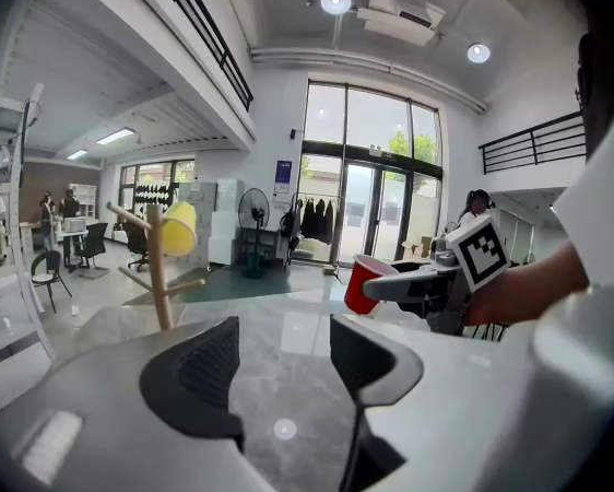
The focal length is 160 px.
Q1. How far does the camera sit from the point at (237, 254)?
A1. approx. 307.9 centimeters

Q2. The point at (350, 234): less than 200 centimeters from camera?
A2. nope

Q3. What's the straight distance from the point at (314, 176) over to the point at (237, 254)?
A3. approx. 231.6 centimeters

